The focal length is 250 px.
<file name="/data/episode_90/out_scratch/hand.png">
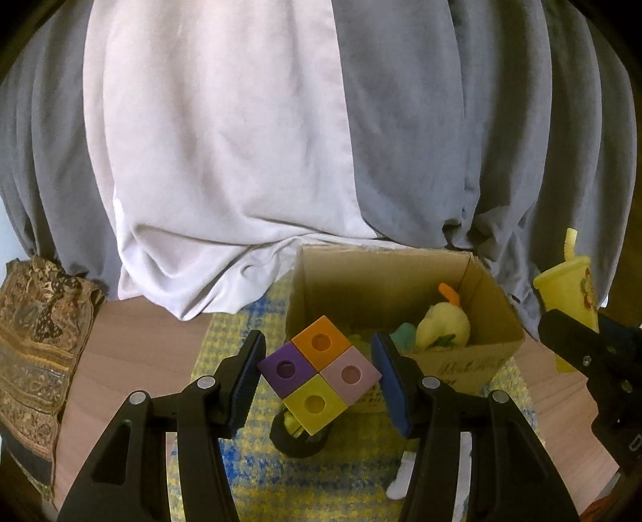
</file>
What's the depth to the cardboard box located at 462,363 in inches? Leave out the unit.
7
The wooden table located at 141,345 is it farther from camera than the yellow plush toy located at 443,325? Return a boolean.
true
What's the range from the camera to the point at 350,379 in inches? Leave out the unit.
4
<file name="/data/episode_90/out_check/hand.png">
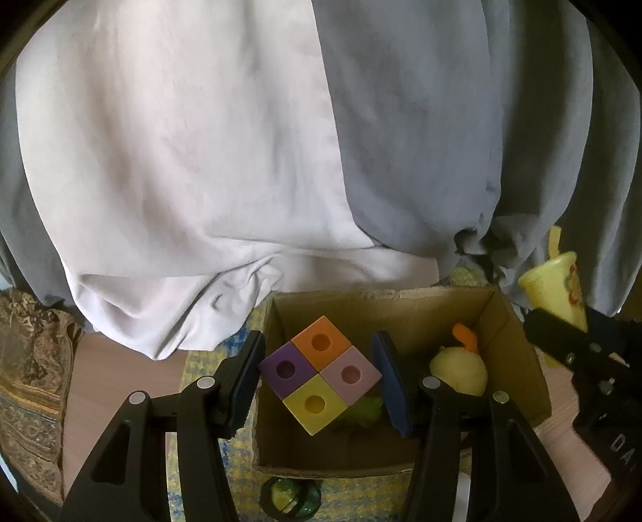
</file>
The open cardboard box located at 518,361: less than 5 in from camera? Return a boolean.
false
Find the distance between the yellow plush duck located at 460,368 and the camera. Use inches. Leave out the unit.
8
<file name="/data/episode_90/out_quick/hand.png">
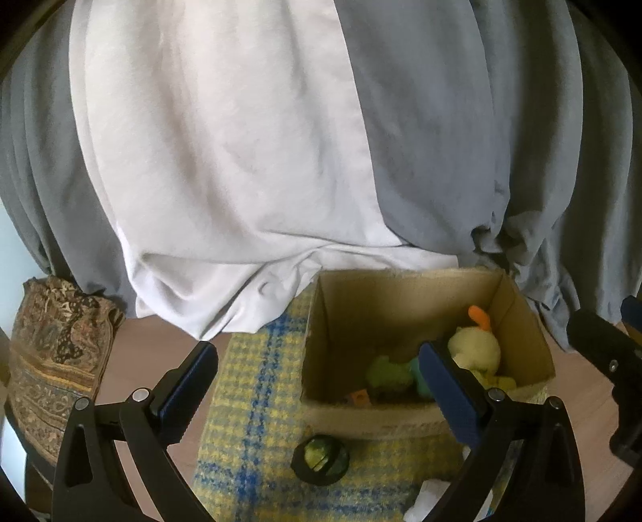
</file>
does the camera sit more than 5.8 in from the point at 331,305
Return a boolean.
true
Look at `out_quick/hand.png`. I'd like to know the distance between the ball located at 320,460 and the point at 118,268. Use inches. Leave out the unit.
24
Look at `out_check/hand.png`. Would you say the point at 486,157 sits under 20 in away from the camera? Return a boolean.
true
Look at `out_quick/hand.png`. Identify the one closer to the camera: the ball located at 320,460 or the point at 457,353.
ball located at 320,460
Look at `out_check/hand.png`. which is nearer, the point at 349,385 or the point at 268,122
point at 349,385
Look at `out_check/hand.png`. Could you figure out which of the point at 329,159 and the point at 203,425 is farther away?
point at 329,159
